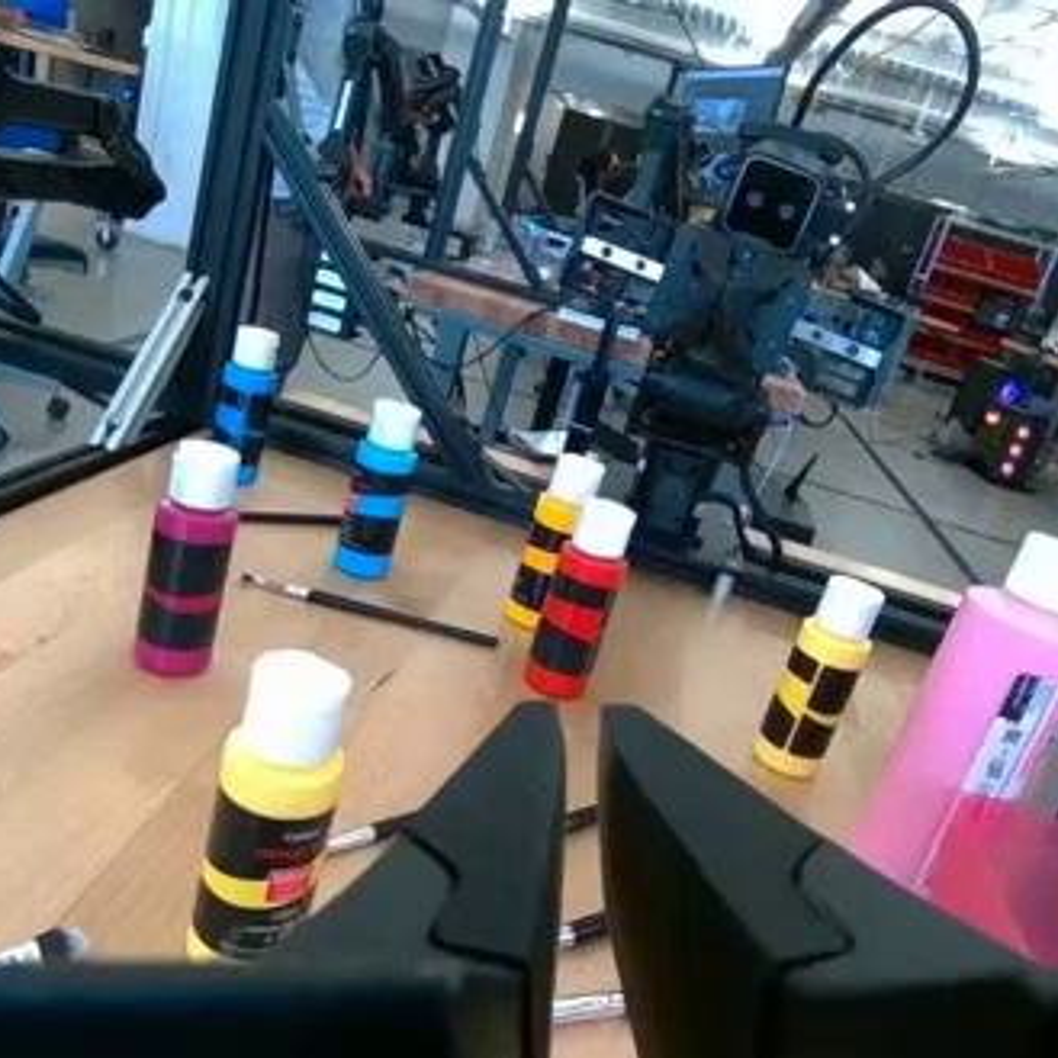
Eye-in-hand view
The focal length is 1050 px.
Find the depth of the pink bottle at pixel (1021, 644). 0.377 m
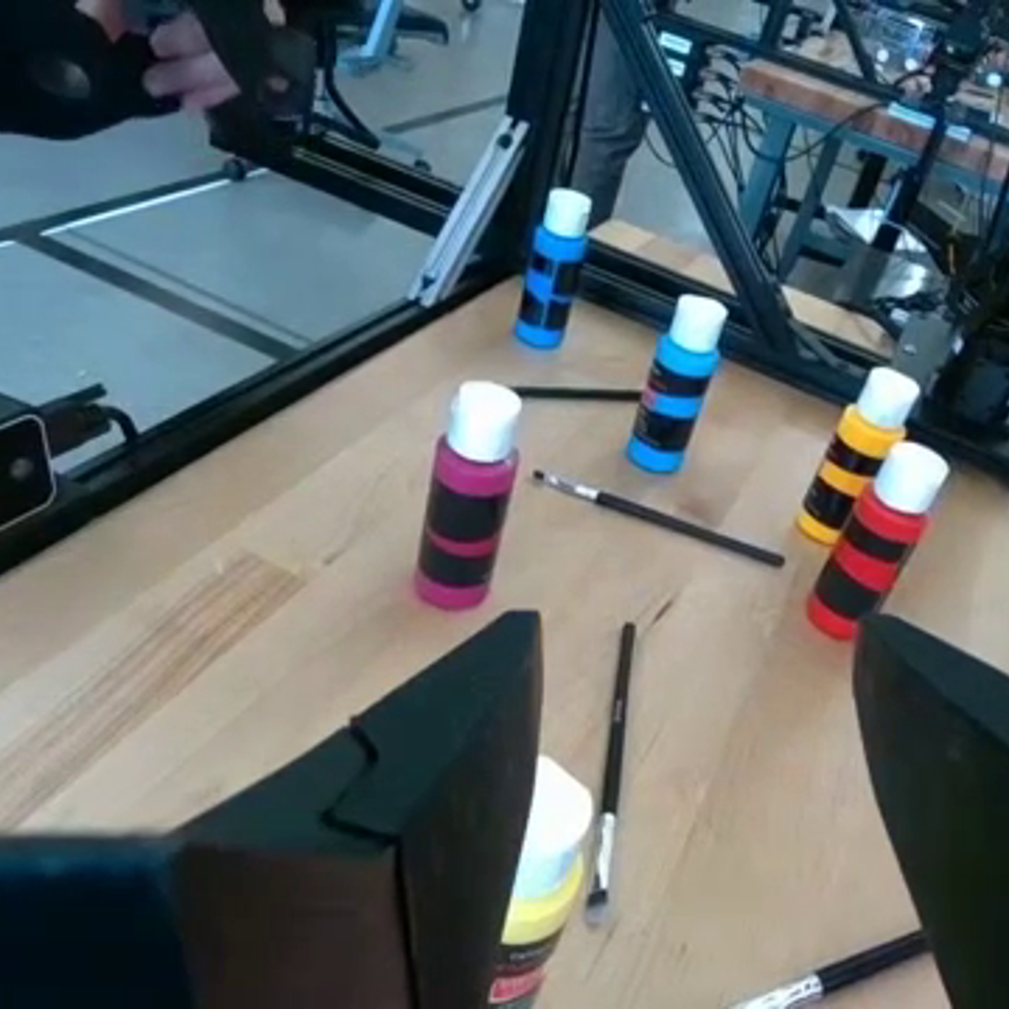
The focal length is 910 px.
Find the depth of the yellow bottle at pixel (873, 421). 0.467 m
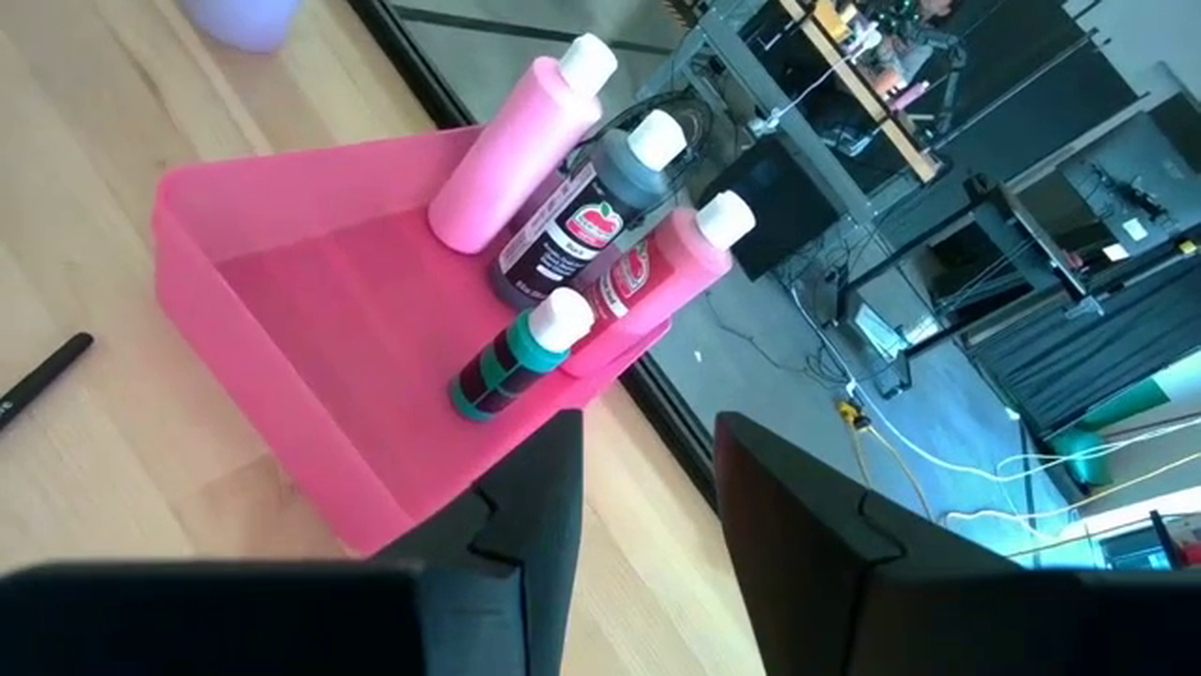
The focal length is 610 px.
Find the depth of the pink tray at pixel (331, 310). 0.337 m
